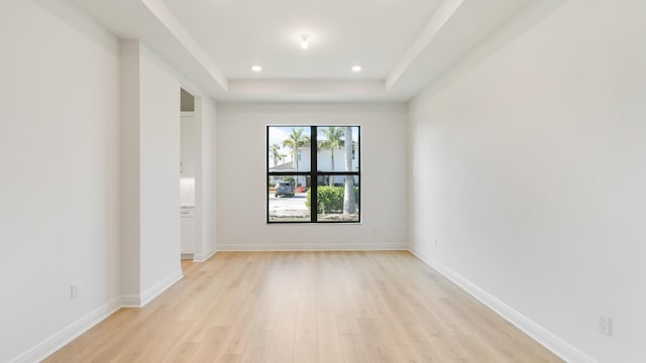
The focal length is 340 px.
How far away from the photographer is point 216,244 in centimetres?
578

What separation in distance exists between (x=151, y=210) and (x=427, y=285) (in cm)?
311

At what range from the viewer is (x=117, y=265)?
3.13 m

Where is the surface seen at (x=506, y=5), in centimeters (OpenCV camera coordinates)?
(144, -138, 264)

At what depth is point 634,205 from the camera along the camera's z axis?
1.81 m

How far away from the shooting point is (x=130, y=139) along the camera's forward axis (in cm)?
320

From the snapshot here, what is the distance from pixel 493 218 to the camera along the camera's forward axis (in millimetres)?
3137

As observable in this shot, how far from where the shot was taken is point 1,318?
199cm

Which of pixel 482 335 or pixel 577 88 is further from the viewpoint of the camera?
pixel 482 335

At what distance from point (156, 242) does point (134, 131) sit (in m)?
1.18

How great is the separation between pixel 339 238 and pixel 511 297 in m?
3.35

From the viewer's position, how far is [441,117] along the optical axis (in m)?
4.41

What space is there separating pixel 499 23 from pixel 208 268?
4.41m

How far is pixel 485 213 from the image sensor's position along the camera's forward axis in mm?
3277

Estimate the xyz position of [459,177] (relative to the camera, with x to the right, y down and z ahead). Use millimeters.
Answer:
(1561, -40, 3840)

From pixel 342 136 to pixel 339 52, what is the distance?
209 cm

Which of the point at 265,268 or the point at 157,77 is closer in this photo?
the point at 157,77

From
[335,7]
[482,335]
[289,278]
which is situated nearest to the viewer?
[482,335]

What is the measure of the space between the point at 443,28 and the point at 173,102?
3.06 metres

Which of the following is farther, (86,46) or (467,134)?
(467,134)

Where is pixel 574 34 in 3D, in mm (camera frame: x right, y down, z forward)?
(1641, -957, 2191)

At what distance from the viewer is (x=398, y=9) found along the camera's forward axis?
10.3ft

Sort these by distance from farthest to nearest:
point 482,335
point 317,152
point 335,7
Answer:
point 317,152
point 335,7
point 482,335
